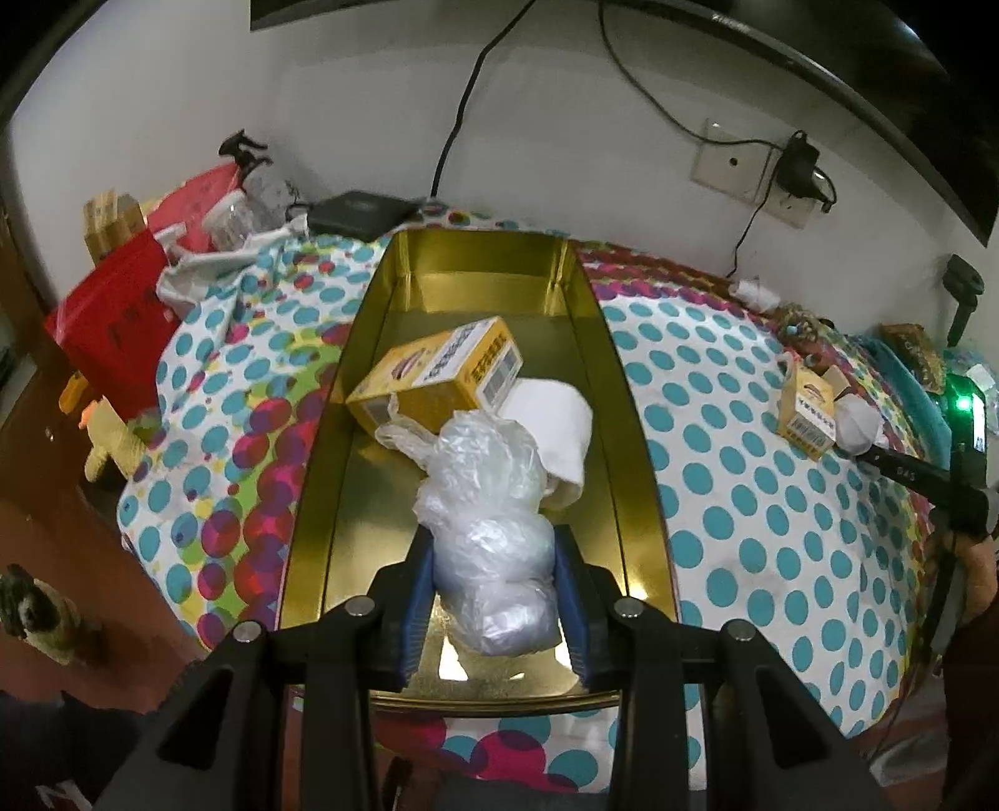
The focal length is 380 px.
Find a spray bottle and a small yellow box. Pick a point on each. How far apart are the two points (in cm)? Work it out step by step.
Spray bottle: at (268, 193), depth ≈ 36.5 cm
Small yellow box: at (466, 367), depth ≈ 16.0 cm
Offset in the image plane ≈ 40.0 cm
Depth offset = 36.5 - 16.0 = 20.5 cm
Total distance = √(offset in the image plane² + depth offset²) = √(40.0² + 20.5²) = 44.9 cm
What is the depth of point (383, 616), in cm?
7.4
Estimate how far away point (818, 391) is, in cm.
25.0
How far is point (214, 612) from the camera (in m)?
0.149
